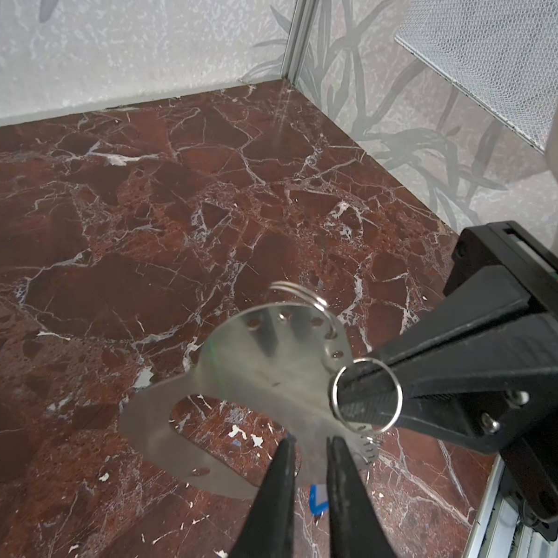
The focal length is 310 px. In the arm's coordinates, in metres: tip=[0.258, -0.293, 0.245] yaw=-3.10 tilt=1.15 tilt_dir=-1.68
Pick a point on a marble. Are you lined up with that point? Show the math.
Marble: at (70, 242)
Spot straight below the gripper: (222, 511)
Error right in the picture ≈ -0.204 m
Error up in the picture ≈ 0.228 m
Picture right, in the arm's axes = (cos(yaw), sin(yaw)) = (cos(-3.10), sin(-3.10)) = (-0.999, -0.042)
Picture up, in the arm's axes = (-sin(yaw), cos(yaw)) = (0.042, -0.999)
Move = error right × picture right + error up × picture up = -0.204 × (-0.999, -0.042) + 0.228 × (0.042, -0.999) = (0.213, -0.219) m
New position = tip + move = (0.258, -0.293) + (0.213, -0.219) = (0.471, -0.512) m
Length of the move = √(0.213² + (-0.219)²) = 0.305 m
Lined up (within 0.02 m)? 0.305 ≥ 0.02, so no
